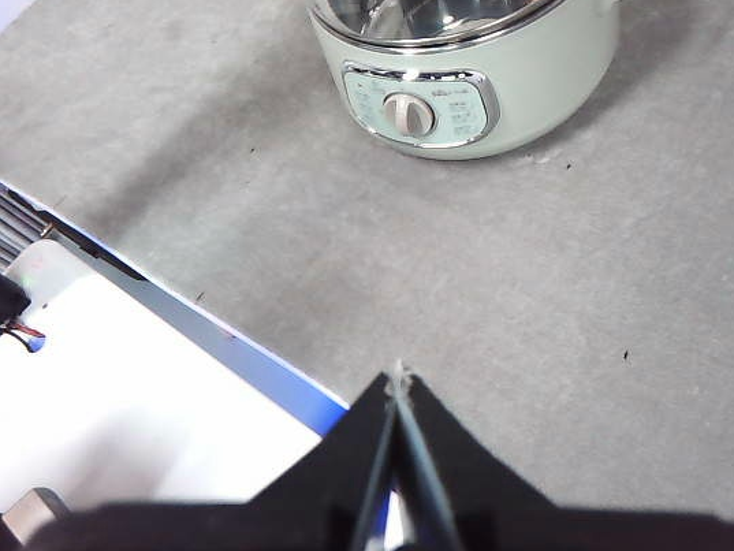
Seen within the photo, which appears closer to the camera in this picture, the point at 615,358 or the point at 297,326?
the point at 615,358

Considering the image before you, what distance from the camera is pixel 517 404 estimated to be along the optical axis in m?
0.412

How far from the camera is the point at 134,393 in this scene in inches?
19.97

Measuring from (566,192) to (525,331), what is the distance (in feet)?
0.397

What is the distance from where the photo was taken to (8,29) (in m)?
0.826

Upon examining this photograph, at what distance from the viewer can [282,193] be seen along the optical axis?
56.0 cm

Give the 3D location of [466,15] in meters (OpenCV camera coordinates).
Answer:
(0.090, -0.234, 0.549)

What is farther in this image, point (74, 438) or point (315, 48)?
point (315, 48)

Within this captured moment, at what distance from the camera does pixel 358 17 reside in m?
0.506

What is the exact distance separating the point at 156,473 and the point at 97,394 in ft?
0.304

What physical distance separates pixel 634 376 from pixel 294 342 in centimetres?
24.8

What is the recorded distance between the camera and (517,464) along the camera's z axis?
1.295 feet

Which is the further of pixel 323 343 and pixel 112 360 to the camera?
pixel 112 360

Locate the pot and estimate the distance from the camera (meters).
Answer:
(461, 66), 0.407 meters

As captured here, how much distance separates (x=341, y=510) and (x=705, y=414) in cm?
37.4

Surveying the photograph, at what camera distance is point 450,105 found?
43.1 cm

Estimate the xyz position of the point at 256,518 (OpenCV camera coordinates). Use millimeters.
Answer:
(-10, 22, 57)

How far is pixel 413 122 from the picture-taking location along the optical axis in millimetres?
445
